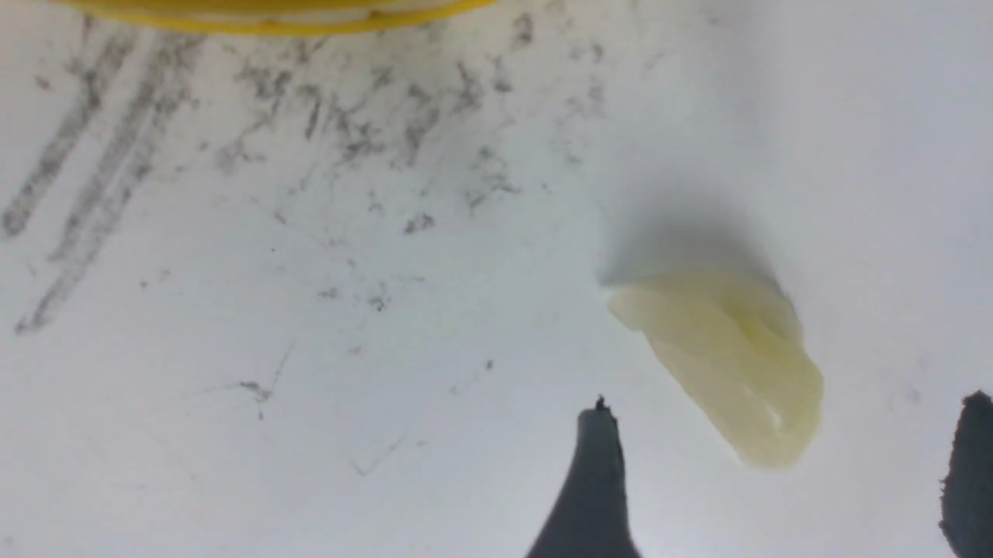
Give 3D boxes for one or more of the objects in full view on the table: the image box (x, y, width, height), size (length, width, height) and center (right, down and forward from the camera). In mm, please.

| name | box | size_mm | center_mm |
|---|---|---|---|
| pale yellow translucent piece | [609, 270, 214, 198] | [52, 32, 25] | [56, 18, 156] |

